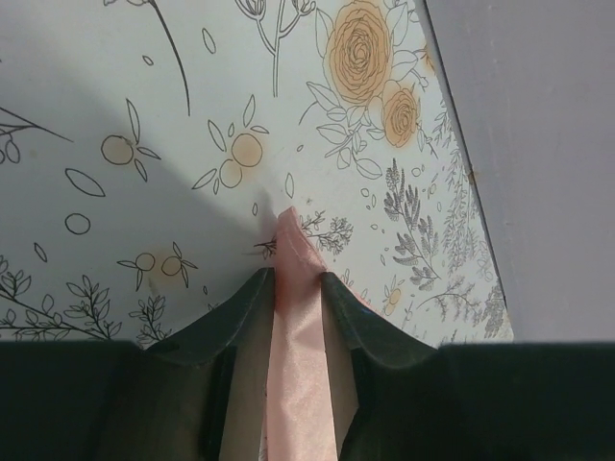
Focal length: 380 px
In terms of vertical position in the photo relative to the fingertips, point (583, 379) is further down.
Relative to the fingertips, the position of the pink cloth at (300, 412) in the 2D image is lower.
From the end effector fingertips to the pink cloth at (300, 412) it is 6.9 cm.
